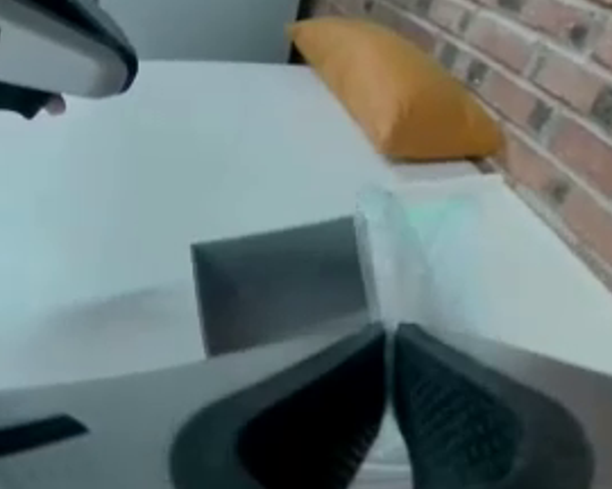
Q1. Which one is more in the foreground, the package at (397, 232) or the surface at (105, 229)?
A1. The package at (397, 232).

Q2. Tell me the distance from the viewpoint to the container at (273, 279).
A2. 26.9 cm.

Q3. quick q: the surface at (323, 347) under 4.1 cm from the cam?
A3. No.

Q4. Is it more than 20 cm from the camera to the surface at (270, 123)?
A4. Yes.

